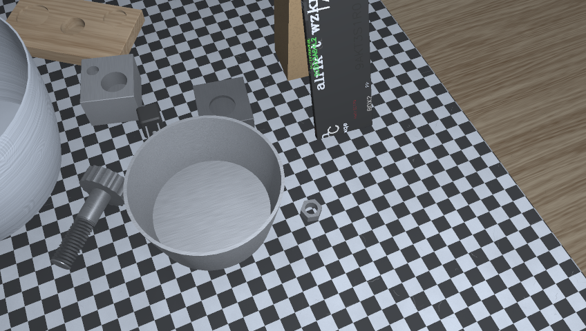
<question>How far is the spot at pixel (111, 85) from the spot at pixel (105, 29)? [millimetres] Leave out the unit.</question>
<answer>93</answer>
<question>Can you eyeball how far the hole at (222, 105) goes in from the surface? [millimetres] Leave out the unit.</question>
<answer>4</answer>
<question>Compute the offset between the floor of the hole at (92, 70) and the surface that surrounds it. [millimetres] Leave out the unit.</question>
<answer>8</answer>
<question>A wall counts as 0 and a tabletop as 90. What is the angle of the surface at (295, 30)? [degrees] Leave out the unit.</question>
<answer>0</answer>
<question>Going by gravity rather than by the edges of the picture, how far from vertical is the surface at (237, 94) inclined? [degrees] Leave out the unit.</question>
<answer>90</answer>
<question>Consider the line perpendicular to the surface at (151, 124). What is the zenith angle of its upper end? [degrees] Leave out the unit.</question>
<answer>89</answer>
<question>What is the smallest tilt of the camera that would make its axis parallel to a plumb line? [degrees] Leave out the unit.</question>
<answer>31</answer>
